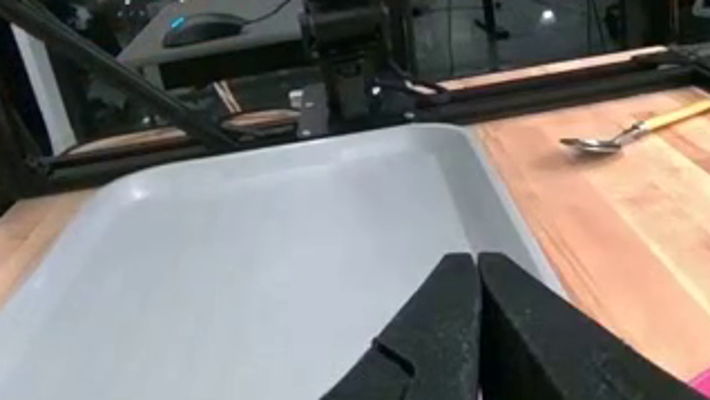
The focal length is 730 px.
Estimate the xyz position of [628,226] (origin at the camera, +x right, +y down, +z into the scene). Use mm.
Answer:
(199, 19, 511)

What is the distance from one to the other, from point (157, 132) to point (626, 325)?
2.155ft

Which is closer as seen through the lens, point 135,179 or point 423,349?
point 423,349

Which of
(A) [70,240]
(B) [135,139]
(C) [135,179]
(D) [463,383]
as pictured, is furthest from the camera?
(B) [135,139]

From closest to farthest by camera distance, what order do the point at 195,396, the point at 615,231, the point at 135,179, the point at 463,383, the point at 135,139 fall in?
the point at 463,383
the point at 195,396
the point at 615,231
the point at 135,179
the point at 135,139

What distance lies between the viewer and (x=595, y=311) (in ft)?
1.41

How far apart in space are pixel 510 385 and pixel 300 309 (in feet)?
1.37

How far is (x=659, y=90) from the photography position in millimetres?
759

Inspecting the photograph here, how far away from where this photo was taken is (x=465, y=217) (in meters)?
0.57

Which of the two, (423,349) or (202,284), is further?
(202,284)

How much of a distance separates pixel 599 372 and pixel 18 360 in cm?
48.3

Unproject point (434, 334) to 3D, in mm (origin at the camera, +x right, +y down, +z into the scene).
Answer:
(9, 14, 77)

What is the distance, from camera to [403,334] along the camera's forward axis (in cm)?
7.6

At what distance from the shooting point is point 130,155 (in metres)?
0.85

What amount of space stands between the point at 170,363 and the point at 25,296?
13.7cm

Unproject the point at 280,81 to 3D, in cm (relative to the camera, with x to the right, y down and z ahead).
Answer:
(-11.5, -18.8, 114.8)

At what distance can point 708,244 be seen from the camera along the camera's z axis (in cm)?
46.9

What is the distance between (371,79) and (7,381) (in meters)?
0.43

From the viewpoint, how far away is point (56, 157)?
864 millimetres

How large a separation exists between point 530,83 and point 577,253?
37.2 centimetres

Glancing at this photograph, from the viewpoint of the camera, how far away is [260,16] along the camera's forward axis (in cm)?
120.9

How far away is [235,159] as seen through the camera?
27.55 inches

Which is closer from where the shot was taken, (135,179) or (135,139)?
(135,179)
